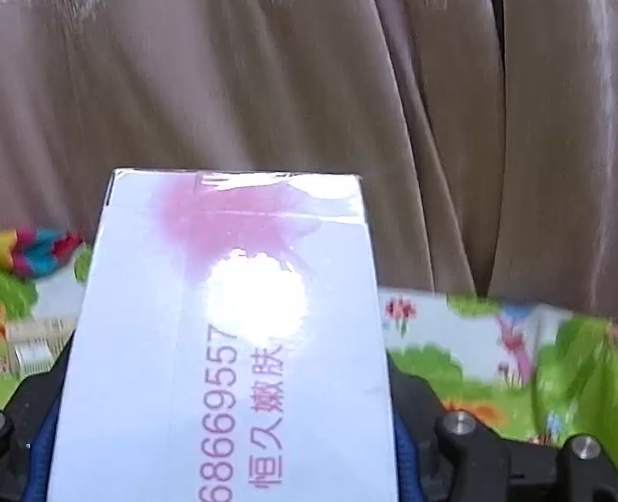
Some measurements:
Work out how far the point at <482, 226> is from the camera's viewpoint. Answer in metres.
0.605 metres
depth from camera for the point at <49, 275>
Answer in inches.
26.4 inches
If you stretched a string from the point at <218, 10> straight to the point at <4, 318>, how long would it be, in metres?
0.516 metres
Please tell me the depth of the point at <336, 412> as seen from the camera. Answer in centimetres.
8.5 centimetres
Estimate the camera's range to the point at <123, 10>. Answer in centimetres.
52.7 centimetres
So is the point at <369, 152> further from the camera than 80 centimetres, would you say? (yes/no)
no
